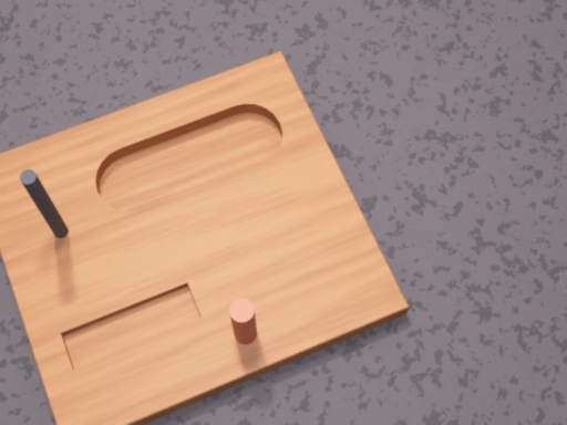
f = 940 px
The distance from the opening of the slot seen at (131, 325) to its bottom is 0.5 centimeters.
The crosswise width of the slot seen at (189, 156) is 3.4 centimeters.
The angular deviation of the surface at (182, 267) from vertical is 90 degrees.
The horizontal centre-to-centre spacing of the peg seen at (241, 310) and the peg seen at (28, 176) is 9.6 centimeters.
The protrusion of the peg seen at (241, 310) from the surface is 3.3 centimeters.
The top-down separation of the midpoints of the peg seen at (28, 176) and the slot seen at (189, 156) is 6.8 centimeters.
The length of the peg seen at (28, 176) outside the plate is 5.7 centimeters.
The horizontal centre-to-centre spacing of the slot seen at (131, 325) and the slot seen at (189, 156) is 8.4 centimeters.
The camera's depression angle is 67 degrees.
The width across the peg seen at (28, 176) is 0.7 centimeters.
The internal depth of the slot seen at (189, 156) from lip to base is 0.9 centimeters.
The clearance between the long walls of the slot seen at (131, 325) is 1.7 centimeters.
